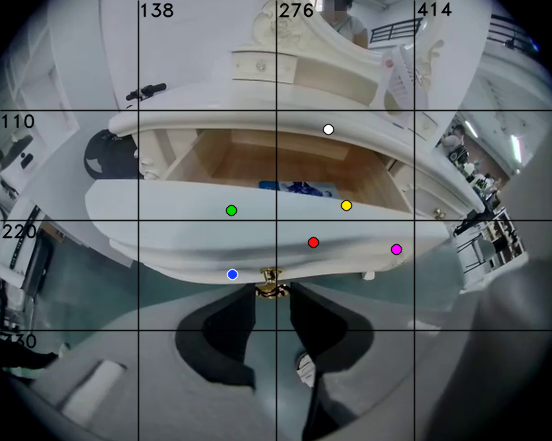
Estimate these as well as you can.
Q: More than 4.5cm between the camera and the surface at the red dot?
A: yes
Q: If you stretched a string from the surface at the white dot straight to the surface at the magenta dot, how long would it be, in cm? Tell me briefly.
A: My estimate is 15.0cm.
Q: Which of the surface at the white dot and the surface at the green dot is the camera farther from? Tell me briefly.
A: The surface at the white dot, I'd say.
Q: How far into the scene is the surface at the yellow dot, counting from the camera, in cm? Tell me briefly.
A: Depth: 10.0cm.
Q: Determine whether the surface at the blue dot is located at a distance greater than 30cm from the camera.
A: no
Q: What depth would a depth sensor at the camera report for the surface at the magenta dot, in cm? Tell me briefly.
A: 11.4cm, roughly.
